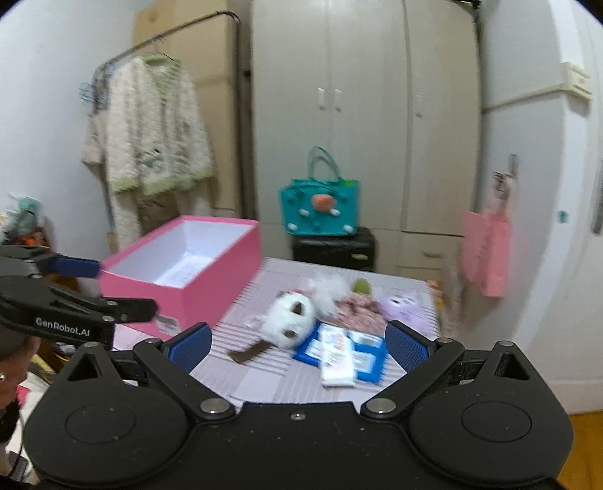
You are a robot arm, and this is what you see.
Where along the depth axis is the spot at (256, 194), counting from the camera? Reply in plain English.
Close to 1.291 metres.
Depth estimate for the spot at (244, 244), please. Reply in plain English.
About 0.515 metres from the camera.
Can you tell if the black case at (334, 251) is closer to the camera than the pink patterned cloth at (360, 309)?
no
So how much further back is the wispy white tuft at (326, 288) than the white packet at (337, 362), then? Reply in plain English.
My estimate is 0.109 metres.
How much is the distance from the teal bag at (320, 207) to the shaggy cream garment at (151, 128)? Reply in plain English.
0.773 metres or so.
